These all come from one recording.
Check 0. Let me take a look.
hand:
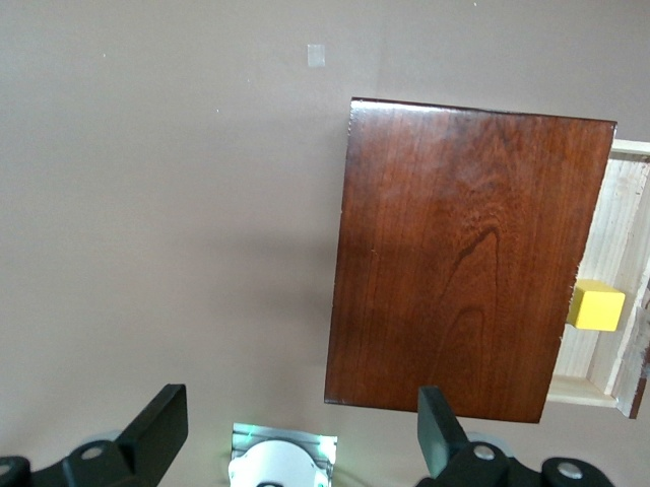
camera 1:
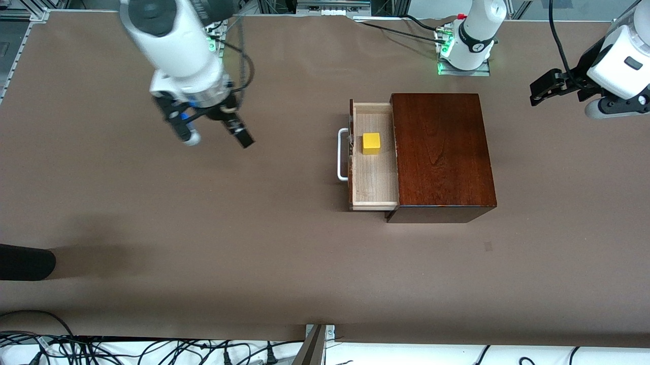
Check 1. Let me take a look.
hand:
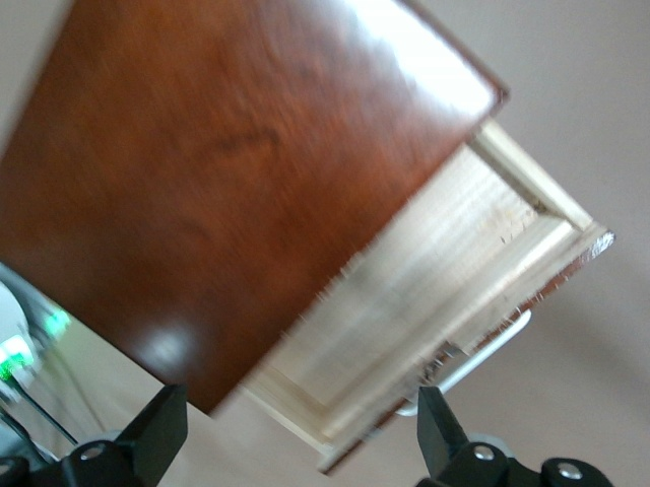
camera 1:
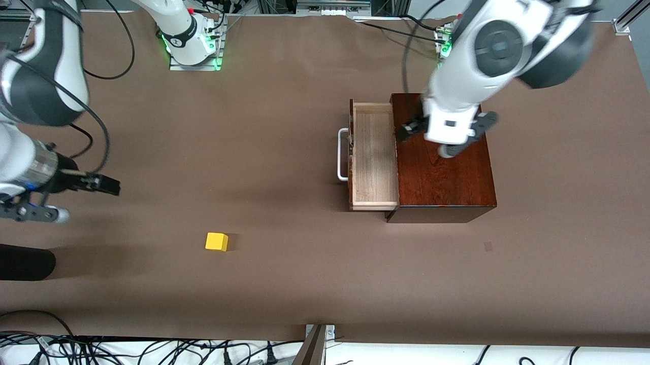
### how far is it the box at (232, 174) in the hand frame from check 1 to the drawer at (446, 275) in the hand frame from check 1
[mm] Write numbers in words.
two hundred sixteen millimetres

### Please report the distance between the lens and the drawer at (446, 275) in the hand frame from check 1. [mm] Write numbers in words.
three hundred seventy millimetres

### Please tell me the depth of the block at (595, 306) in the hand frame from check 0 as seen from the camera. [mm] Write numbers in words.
four hundred sixty millimetres

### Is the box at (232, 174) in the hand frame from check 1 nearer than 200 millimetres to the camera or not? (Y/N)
N

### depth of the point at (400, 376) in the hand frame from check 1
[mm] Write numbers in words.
three hundred sixty-two millimetres

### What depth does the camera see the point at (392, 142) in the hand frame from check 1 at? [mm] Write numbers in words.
two hundred fifty-four millimetres

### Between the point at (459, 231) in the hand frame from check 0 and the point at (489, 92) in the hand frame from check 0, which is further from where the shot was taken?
the point at (489, 92) in the hand frame from check 0

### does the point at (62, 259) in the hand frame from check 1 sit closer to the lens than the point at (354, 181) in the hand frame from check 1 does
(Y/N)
N

